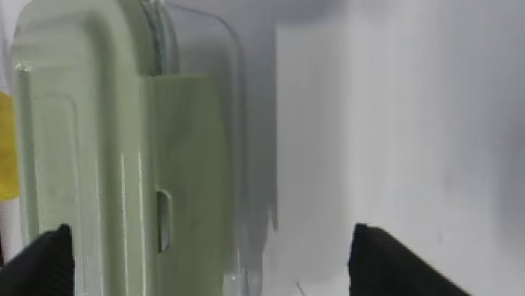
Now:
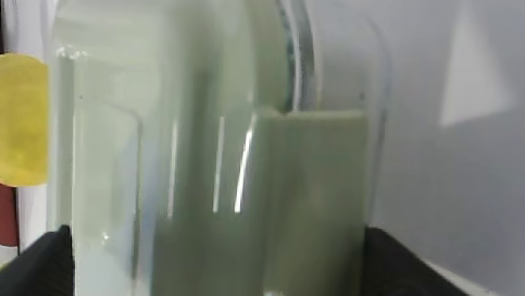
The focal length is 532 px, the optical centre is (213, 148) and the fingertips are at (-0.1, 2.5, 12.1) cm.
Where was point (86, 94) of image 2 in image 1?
[38, 94]
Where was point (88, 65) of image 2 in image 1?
[37, 73]
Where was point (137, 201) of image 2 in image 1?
[77, 156]
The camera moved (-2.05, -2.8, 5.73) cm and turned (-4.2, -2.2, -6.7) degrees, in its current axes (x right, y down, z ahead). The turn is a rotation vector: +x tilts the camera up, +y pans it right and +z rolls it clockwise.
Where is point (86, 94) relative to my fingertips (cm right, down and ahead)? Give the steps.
Same point in image 1: (38, 94)
Lens distortion: small
Without the rotation = (38, 94) rotated by (4.2, 2.2, 6.7) degrees = (68, 36)
Shift in y = 36 - 94 = -58 px
Pixels from centre = 36 - 148 = -112 px
Depth = (focal length × move down - pixels from centre × move ahead) / shift = (532 × (-2.8) - (-112) × 5.73) / (-58) = (-1489.6 - (-641.76)) / (-58) = -847.84 / (-58) = 14.6 cm
Right of the camera = (x - centre x) × depth / focal length = (86 - 213) × 14.6 / 532 = -3.5 cm
Down from the camera = (y - centre y) × depth / focal length = (94 - 148) × 14.6 / 532 = -1.5 cm
Offset = (right, down, depth) - fingertips = (-3.5, -1.5, 14.6) - (-0.1, 2.5, 12.1) = (-3.4, -4.0, 2.5) cm
If I closed now, would that point be between the fingertips? no
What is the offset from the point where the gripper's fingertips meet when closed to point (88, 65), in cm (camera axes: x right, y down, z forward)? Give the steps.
Same point in image 1: (37, 73)
Lens distortion: small
Without the rotation = (37, 73) rotated by (4.2, 2.2, 6.7) degrees = (69, 15)
Shift in y = 15 - 65 = -50 px
Pixels from centre = 15 - 148 = -133 px
Depth = (focal length × move down - pixels from centre × move ahead) / shift = (532 × (-2.8) - (-133) × 5.73) / (-50) = (-1489.6 - (-762.09)) / (-50) = -727.51 / (-50) = 14.6 cm
Right of the camera = (x - centre x) × depth / focal length = (88 - 213) × 14.6 / 532 = -3.4 cm
Down from the camera = (y - centre y) × depth / focal length = (65 - 148) × 14.6 / 532 = -2.3 cm
Offset = (right, down, depth) - fingertips = (-3.4, -2.3, 14.6) - (-0.1, 2.5, 12.1) = (-3.3, -4.8, 2.5) cm
If I closed now, would that point be between the fingertips? no
